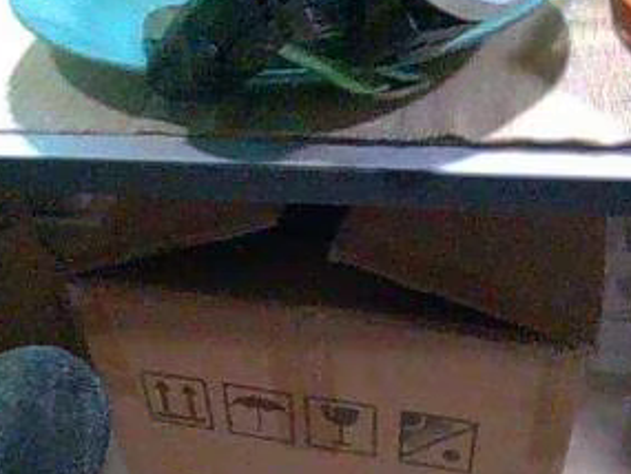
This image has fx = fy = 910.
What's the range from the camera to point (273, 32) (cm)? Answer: It's about 27.1 cm away.
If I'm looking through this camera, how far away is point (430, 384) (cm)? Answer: Around 55.5 cm.
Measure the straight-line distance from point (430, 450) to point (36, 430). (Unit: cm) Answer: About 53.7 cm, straight-line.
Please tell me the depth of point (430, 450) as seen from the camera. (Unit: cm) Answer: Depth: 59.2 cm.
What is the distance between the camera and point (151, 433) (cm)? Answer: Point (151, 433) sits about 66.8 cm away.
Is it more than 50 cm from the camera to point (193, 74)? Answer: Nope
